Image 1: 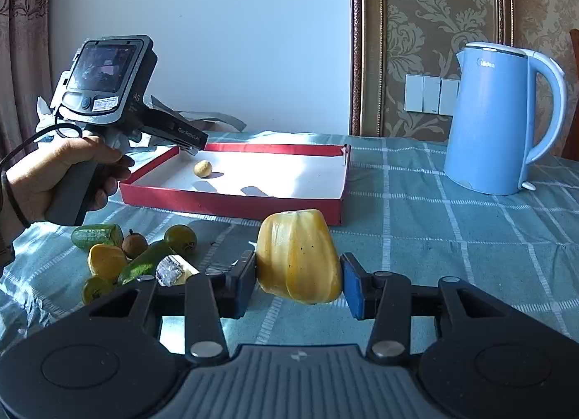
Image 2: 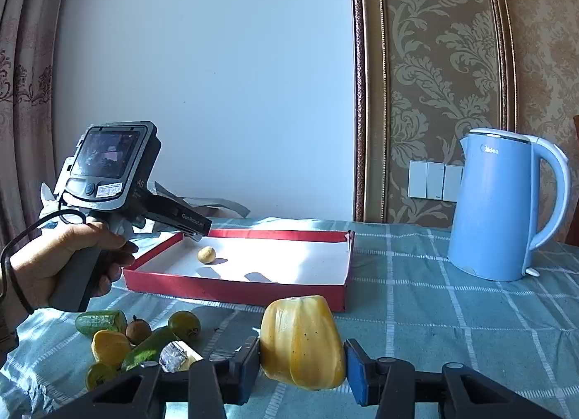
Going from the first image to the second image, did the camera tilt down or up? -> Up
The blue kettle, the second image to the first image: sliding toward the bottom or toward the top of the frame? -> Toward the top
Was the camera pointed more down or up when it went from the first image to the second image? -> Up
